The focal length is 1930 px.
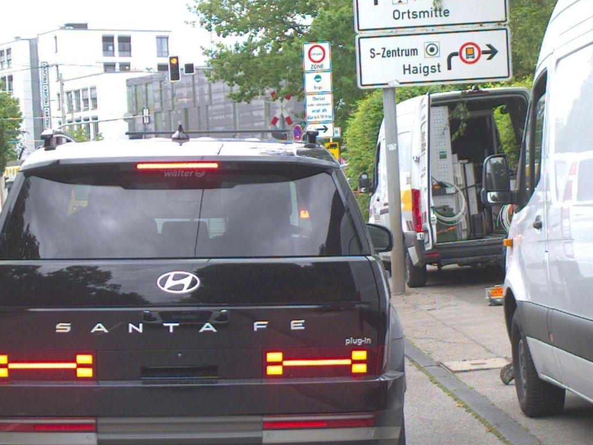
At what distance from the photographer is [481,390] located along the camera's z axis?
549 inches

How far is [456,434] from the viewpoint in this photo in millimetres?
11714

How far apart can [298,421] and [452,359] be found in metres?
9.10

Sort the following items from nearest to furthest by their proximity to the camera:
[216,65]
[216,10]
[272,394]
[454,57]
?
[272,394]
[454,57]
[216,10]
[216,65]

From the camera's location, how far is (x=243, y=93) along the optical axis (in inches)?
2686

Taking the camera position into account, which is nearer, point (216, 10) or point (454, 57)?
point (454, 57)

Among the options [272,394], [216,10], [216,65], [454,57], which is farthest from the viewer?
[216,65]

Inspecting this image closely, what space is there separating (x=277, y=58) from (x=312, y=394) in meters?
56.4

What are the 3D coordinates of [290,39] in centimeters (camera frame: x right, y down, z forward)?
(-20, -607, 6440)

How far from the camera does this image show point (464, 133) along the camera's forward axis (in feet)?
83.9

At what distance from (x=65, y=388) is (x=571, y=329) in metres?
3.89

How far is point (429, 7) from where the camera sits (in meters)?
25.1

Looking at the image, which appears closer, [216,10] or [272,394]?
[272,394]

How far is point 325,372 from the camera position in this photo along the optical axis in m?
7.47

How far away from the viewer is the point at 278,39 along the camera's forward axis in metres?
63.9

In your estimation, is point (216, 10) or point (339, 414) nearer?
point (339, 414)

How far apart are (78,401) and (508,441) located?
4.48 metres

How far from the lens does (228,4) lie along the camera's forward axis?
64.8 metres

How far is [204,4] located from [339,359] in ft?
189

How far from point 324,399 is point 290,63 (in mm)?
56552

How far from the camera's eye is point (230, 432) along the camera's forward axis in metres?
7.47

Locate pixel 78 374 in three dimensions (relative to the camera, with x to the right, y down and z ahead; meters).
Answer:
(-0.85, 0.59, 7.48)

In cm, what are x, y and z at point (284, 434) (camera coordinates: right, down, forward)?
(-5, 81, 743)
